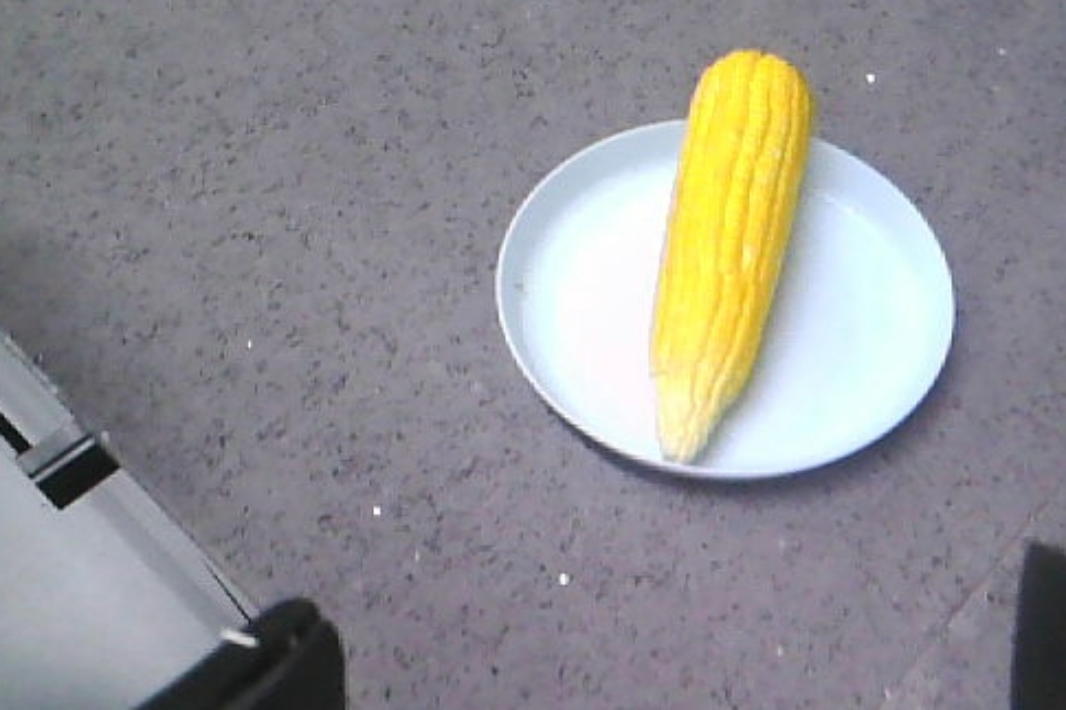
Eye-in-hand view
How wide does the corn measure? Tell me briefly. The corn: about 0.045 metres.
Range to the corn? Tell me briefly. About 0.424 metres from the camera.
